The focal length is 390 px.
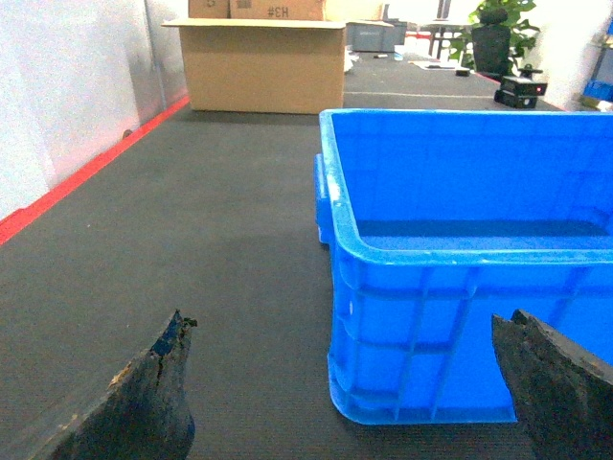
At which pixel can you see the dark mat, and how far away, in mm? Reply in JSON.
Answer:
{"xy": [221, 241], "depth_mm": 538}

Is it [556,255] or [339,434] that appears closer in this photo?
[556,255]

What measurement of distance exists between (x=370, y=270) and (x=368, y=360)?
81 millimetres

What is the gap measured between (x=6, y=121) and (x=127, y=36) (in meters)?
0.486

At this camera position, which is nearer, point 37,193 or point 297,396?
point 297,396

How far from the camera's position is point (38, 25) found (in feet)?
2.192

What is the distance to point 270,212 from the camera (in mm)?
613

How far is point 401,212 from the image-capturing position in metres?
0.559

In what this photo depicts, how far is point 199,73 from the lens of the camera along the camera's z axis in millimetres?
1091

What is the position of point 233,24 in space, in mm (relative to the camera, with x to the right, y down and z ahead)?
(-201, -524, 937)

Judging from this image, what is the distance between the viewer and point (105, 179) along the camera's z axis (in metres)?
0.726

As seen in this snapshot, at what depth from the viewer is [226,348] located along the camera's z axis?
0.372 m

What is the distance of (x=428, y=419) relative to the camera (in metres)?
0.298

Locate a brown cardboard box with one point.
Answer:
(261,59)

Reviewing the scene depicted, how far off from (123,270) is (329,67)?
83.0cm

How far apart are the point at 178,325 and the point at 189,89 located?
1.170 metres

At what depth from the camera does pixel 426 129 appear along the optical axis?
494 millimetres

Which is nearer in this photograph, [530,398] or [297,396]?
[530,398]

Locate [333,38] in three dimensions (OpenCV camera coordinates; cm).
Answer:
(4.8, -53.5, 102.7)
